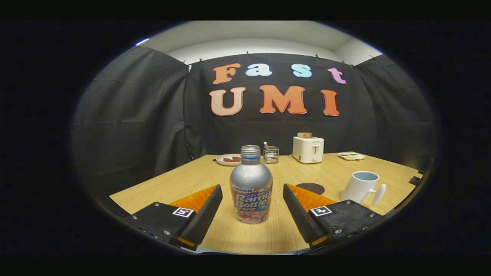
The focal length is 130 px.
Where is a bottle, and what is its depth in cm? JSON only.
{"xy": [251, 184], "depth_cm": 17.8}
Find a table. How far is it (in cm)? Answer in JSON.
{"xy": [215, 172], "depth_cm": 58.2}
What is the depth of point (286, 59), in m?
0.905
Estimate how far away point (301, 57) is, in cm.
87.3
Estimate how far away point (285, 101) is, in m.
0.964
